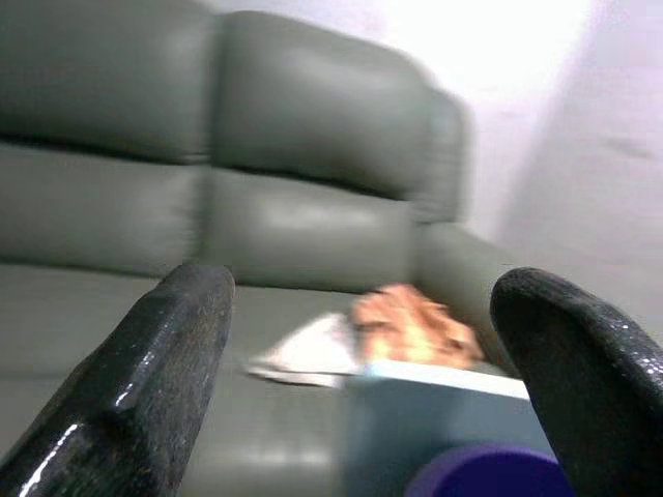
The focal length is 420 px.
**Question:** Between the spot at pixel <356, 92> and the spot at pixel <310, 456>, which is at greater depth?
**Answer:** The spot at pixel <356, 92>.

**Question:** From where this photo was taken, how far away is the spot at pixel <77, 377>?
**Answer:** 0.059 m.

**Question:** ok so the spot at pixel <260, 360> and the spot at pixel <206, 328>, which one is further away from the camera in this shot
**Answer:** The spot at pixel <260, 360>.

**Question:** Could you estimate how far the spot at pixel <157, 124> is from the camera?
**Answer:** 0.834 m.

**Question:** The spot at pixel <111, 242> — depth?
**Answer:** 0.818 m.

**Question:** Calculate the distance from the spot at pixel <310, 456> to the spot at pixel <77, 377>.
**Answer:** 0.554 m.

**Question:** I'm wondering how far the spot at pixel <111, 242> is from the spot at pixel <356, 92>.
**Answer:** 0.590 m.

